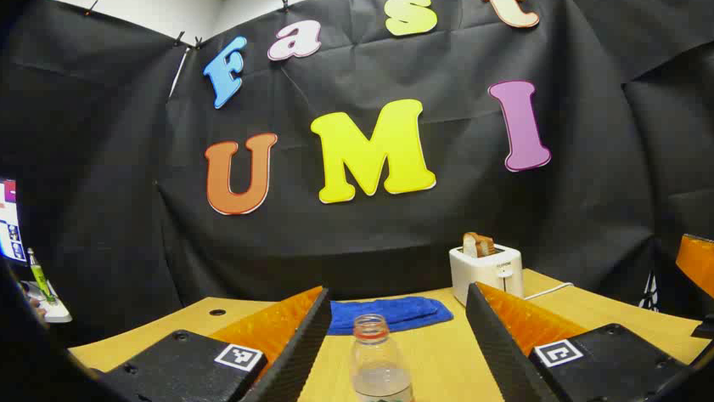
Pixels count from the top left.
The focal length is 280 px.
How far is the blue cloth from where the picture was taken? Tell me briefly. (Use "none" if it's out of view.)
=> 0.560 m.
